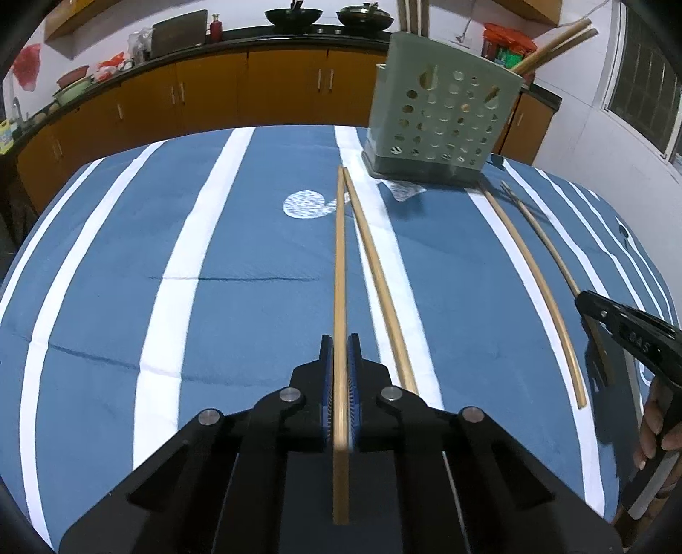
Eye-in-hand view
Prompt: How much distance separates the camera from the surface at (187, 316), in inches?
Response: Maybe 5.2in.

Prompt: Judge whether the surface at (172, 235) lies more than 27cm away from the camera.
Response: Nope

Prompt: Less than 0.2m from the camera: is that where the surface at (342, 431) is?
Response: Yep

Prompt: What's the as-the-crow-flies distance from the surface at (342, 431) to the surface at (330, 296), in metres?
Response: Around 0.078m.

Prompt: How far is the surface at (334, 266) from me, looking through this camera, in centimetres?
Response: 16.5cm, roughly.

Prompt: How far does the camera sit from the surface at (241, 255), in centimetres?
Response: About 16.4cm from the camera.

